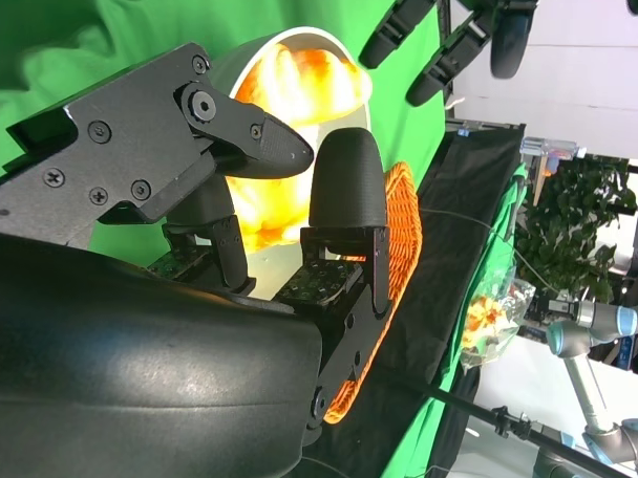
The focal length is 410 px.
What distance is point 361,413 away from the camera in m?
0.910

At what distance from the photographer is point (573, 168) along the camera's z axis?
3.911 m

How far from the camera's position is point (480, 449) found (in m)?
1.432

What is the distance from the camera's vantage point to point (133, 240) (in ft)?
0.946

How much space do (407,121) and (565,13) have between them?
6.168 ft

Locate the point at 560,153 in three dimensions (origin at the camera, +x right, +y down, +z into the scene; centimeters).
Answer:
(72.8, -25.7, 119.7)

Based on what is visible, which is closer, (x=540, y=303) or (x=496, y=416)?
(x=496, y=416)

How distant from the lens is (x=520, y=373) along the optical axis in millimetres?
1686

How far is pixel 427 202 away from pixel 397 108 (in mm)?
591

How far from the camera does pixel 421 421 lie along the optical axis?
0.892 metres

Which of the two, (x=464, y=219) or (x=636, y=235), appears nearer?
(x=464, y=219)

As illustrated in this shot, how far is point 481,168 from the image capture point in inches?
45.63

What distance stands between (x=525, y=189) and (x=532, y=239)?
2.974m

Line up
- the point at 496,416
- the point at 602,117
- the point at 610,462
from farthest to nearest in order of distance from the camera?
the point at 602,117 > the point at 610,462 > the point at 496,416

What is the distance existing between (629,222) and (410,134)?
175.59 inches

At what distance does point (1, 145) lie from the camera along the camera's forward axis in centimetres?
21.1

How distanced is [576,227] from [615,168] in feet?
2.555

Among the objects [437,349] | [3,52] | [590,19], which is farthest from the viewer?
[590,19]

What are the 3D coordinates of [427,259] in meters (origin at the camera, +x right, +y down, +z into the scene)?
(0.286, 0.054, 1.067)

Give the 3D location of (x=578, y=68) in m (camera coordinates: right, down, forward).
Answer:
(1.374, -0.903, 2.095)

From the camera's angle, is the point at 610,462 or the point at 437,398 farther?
the point at 610,462

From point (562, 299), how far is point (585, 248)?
3.150 metres

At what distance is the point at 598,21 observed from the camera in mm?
1865
